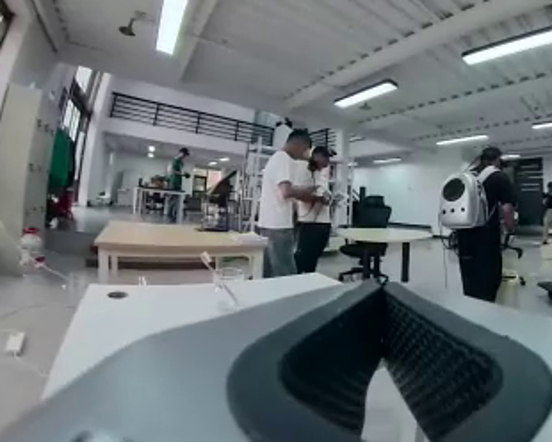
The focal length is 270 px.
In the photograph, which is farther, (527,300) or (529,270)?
(529,270)

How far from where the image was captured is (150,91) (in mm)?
4676

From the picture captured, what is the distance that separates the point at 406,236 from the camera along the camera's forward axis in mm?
2408

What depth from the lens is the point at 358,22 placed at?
2.157 metres

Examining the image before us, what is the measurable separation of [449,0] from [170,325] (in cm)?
283.3

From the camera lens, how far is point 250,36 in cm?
282.0

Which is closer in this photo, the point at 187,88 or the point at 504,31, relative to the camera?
the point at 504,31

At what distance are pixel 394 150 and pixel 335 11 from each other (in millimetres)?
2872

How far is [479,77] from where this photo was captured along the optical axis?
260.5 cm

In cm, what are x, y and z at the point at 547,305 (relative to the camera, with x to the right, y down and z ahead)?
(250.4, 104.8, 179.1)

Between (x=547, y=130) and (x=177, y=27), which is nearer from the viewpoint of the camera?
(x=177, y=27)

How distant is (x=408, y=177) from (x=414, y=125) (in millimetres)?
1031

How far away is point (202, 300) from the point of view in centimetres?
80.1

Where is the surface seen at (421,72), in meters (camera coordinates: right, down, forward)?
(1.886, -2.009, 2.878)

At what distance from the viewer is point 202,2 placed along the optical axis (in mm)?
2253

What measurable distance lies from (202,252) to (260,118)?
4122mm

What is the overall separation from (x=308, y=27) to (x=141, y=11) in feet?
6.345

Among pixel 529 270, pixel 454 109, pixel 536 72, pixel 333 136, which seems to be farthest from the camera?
pixel 333 136

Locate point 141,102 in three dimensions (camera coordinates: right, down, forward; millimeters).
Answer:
(-2558, -1975, 4683)

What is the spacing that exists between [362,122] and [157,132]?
373.1cm

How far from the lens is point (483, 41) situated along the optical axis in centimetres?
186.2

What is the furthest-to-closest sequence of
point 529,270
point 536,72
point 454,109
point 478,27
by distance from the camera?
1. point 454,109
2. point 529,270
3. point 536,72
4. point 478,27

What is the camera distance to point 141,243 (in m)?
1.576
